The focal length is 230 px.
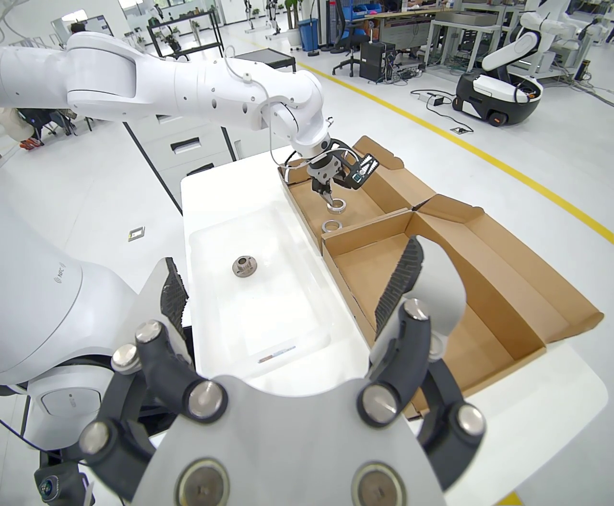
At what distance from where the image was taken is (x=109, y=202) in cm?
201.7

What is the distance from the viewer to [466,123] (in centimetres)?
213.9

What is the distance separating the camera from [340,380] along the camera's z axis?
36.1 cm

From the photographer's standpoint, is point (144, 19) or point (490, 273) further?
point (144, 19)

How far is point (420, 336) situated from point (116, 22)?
6.747 m

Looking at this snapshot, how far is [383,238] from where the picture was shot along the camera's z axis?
0.534m

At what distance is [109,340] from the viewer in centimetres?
38.5

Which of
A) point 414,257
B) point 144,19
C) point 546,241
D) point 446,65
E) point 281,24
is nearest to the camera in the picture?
point 414,257

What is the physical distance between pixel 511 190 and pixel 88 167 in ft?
13.350

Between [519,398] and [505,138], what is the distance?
2.490 metres

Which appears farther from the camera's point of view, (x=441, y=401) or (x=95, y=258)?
(x=95, y=258)

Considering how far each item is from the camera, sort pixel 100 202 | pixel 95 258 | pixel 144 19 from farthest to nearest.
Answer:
1. pixel 144 19
2. pixel 100 202
3. pixel 95 258

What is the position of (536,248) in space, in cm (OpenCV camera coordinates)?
(136.2, 3.3, 120.7)

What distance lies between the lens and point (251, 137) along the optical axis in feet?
3.622

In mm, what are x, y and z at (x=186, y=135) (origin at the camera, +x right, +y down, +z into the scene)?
(-481, -469, 1006)

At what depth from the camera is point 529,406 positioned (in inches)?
11.88

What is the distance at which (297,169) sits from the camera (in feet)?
2.259

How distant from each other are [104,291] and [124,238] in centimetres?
155.4

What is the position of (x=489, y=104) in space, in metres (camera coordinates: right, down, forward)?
(1.823, -1.307, 2.027)

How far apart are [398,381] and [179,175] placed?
125.5cm

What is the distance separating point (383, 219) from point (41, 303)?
1.972ft

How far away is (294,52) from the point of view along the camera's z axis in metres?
4.608

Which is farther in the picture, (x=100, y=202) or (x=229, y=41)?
(x=229, y=41)
